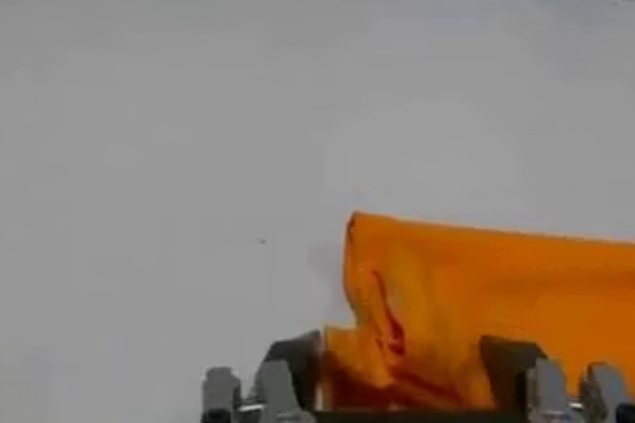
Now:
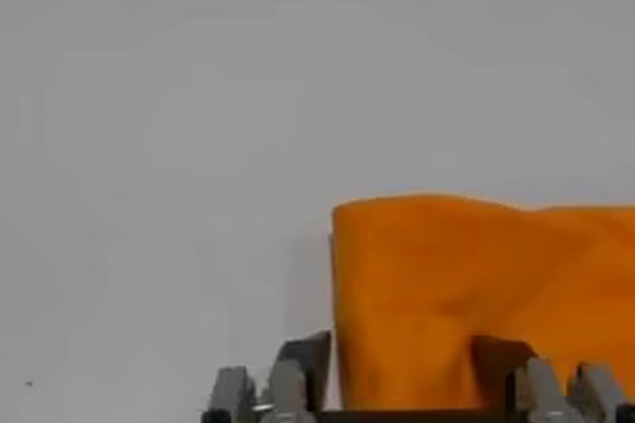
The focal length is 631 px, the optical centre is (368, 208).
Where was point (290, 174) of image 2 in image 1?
[89, 139]
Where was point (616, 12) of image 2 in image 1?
[534, 30]
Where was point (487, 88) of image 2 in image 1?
[340, 84]
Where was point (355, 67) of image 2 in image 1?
[210, 68]
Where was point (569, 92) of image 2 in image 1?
[432, 88]
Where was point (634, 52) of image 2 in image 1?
[533, 60]
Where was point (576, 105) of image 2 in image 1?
[434, 98]
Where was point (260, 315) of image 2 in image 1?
out of view
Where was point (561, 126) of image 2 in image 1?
[405, 113]
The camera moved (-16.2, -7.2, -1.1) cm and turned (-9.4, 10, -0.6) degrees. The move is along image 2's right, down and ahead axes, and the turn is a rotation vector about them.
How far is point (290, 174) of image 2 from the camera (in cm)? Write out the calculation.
Same point in image 1: (89, 139)
Lens distortion: small
Corrected for the turn = (89, 139) rotated by (9.4, -10, 0.6) degrees = (-67, 14)
Disparity in x = -67 - 290 = -357 px
Pixels from centre = -67 - 368 = -435 px
Depth = (focal length * move right - pixels from centre * move ahead) / disparity = (631 * (-16.2) - (-435) * (-1.1)) / (-357) = (-10222.2 - 478.5) / (-357) = -10700.7 / (-357) = 30.0 cm
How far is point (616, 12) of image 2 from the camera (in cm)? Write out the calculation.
Same point in image 1: (534, 30)
Lens distortion: small
Corrected for the turn = (534, 30) rotated by (9.4, -10, 0.6) degrees = (429, -80)
Disparity in x = 429 - 616 = -187 px
Pixels from centre = 429 - 368 = 61 px
Depth = (focal length * move right - pixels from centre * move ahead) / disparity = (631 * (-16.2) - 61 * (-1.1)) / (-187) = (-10222.2 - (-67.1)) / (-187) = -10155.1 / (-187) = 54.3 cm
